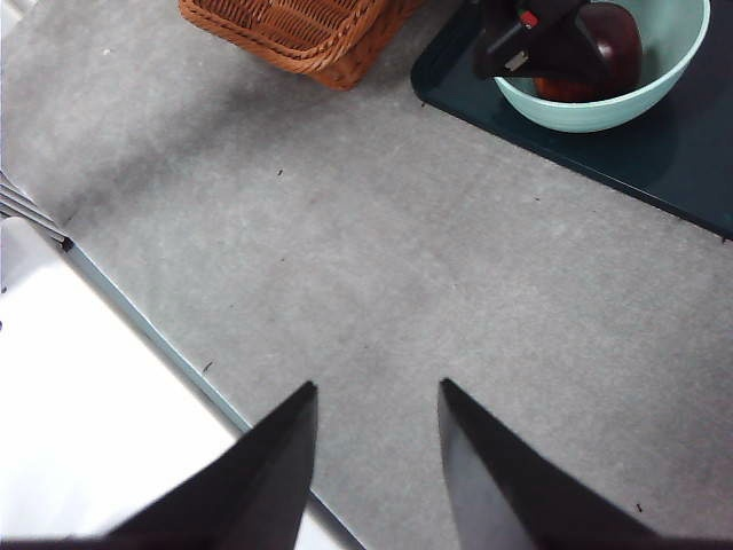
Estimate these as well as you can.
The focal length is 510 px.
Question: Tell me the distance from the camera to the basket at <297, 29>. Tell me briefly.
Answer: Around 45.2 cm.

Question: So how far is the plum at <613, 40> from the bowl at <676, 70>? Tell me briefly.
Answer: Estimated: 4.0 cm.

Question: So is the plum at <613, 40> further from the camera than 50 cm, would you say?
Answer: no

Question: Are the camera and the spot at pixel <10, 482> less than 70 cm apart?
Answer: yes

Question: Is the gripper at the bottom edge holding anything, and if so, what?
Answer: no, nothing

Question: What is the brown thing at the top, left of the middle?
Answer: a woven wicker basket

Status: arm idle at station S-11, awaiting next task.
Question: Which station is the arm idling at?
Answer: S-11

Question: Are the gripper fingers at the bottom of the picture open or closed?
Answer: open

